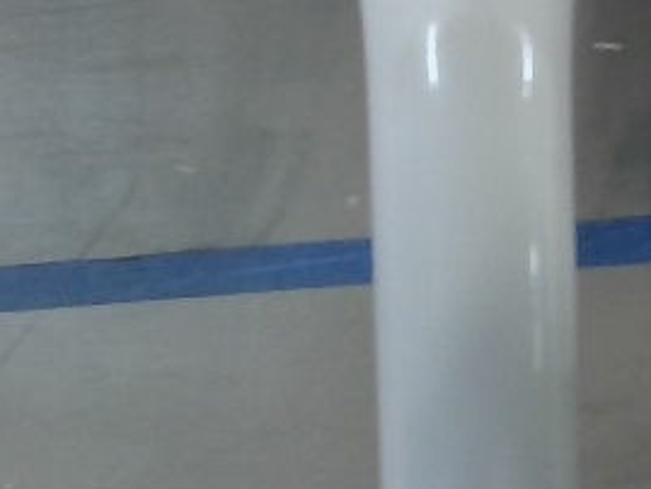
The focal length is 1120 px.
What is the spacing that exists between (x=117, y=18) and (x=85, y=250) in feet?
0.155

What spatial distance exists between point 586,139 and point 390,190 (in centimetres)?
8.5

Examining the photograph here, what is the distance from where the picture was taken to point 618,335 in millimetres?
218

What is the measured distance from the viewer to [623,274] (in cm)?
21.2

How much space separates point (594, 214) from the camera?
0.681 ft

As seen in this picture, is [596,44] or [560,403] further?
[596,44]

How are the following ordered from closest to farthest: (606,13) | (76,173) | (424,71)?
1. (424,71)
2. (606,13)
3. (76,173)

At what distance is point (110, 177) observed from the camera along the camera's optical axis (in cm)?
21.5

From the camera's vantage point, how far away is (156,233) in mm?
219

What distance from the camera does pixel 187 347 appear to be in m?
0.229

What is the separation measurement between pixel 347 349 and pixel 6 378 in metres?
0.071

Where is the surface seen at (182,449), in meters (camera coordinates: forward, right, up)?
(0.240, -0.030, -0.043)

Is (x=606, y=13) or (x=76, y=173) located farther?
(x=76, y=173)

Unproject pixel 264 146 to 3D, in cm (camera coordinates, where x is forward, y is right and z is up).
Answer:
(20.9, -1.1, 1.8)

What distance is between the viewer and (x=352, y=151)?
0.207m

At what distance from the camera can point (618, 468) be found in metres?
0.231

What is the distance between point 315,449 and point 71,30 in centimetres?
9.8

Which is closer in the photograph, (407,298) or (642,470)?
(407,298)

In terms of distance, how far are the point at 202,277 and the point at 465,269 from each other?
10.5cm

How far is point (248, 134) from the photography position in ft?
0.683

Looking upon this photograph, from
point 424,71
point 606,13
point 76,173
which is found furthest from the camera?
point 76,173

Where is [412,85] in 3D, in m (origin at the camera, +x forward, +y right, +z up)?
(0.124, 0.010, 0.018)
